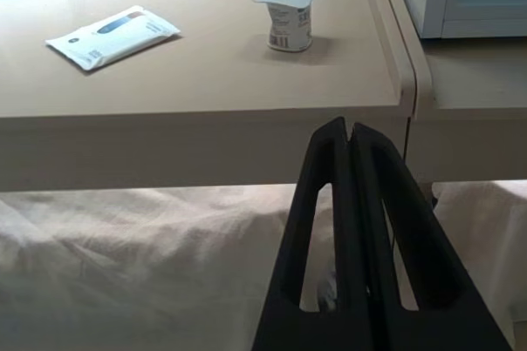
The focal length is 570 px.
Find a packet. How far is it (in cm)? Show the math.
Pixel: (107, 41)
Endpoints: (66, 57), (162, 18)
Span in the image = √((162 - 66)² + (57 - 18)²) = 104 px
Physical span ≈ 12.1 cm
Distance from the camera = focal length · physical span / span in the image = 570 · 12.1 / 104 = 66.3 cm
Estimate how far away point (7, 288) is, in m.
0.872
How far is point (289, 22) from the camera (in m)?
0.602
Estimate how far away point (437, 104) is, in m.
0.547
